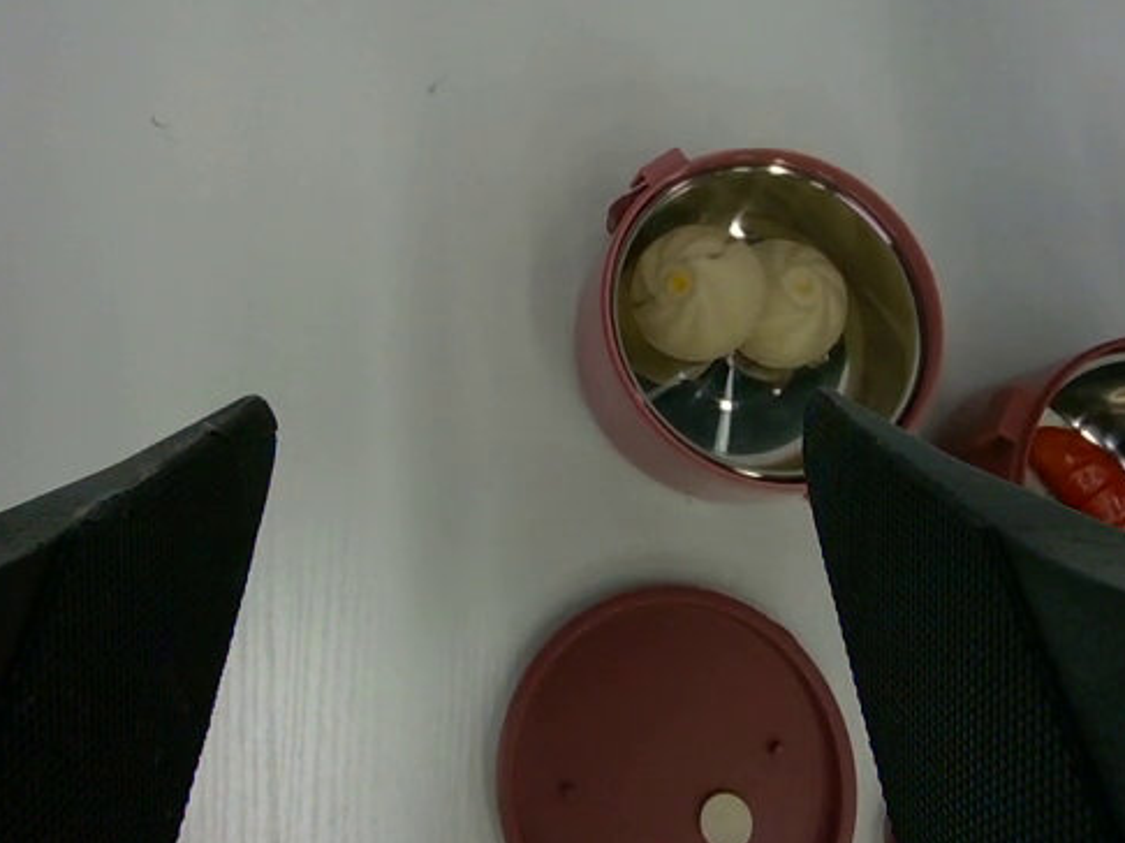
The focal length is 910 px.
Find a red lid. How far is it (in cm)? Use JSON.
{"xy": [672, 719], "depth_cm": 37.1}
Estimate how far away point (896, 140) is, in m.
0.47
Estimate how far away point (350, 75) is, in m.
0.44
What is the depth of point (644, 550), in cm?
39.5
